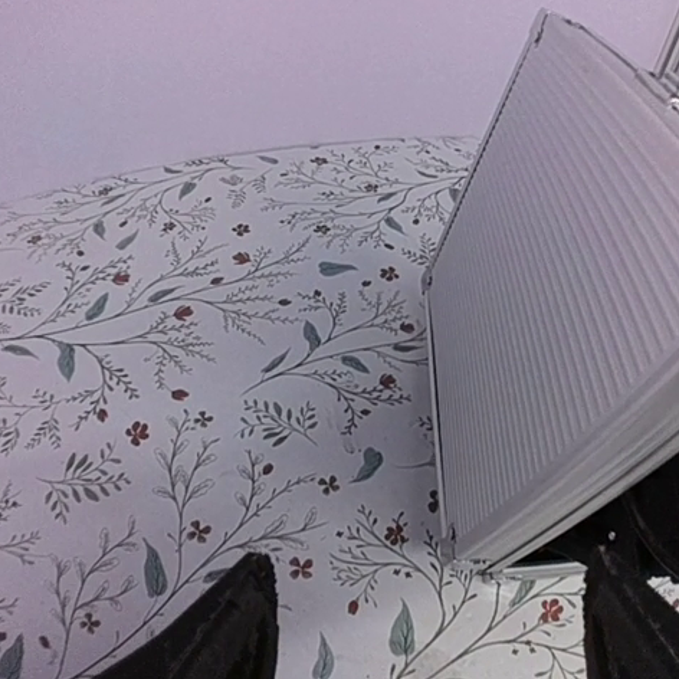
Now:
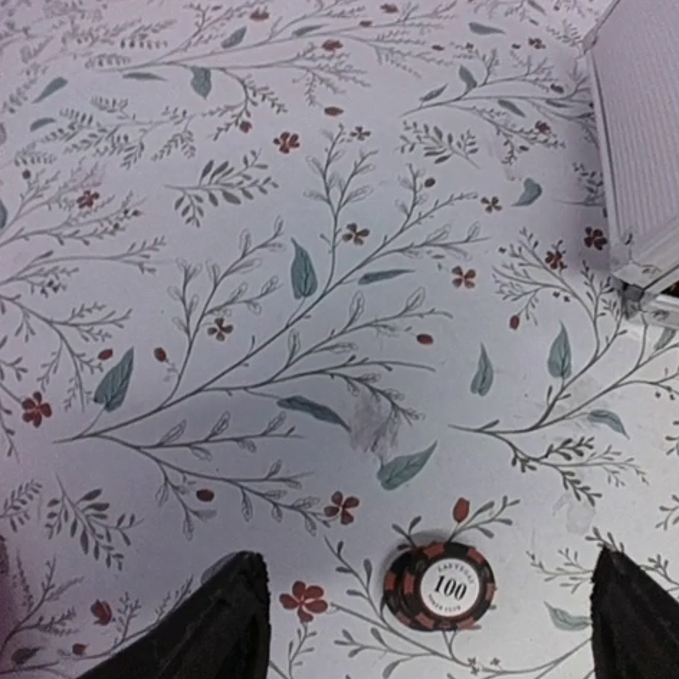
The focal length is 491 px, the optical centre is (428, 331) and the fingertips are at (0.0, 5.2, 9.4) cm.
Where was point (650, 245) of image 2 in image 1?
[469, 548]
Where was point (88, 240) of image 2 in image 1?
out of view
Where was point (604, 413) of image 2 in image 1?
out of view
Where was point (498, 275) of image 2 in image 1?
[335, 561]
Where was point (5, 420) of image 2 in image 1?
out of view
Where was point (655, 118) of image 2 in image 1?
[469, 395]
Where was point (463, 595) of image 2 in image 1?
out of view
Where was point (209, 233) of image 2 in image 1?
[74, 530]
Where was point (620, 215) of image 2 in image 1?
[447, 505]
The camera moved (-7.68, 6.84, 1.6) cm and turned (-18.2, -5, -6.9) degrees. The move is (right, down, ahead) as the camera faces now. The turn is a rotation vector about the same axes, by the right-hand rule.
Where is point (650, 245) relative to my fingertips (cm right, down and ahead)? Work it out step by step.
In image 1: (469, 548)
Lens distortion: too large to triangulate
Estimated depth ≈ 20.7 cm
Right of the camera ≈ 10.2 cm
Down from the camera ≈ -4.0 cm
Offset = (right, down, depth) - fingertips = (10.2, -4.0, 20.7) - (0.0, 5.2, 9.4) = (10.2, -9.2, 11.3) cm
Would closing now pinch that exact spot? no
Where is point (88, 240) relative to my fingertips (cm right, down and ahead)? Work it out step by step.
In image 1: out of view, so can't triangulate
Estimated depth ≈ 22.8 cm
Right of the camera ≈ -19.2 cm
Down from the camera ≈ -5.1 cm
Offset = (right, down, depth) - fingertips = (-19.2, -5.1, 22.8) - (0.0, 5.2, 9.4) = (-19.2, -10.3, 13.4) cm
Would closing now pinch that exact spot? no
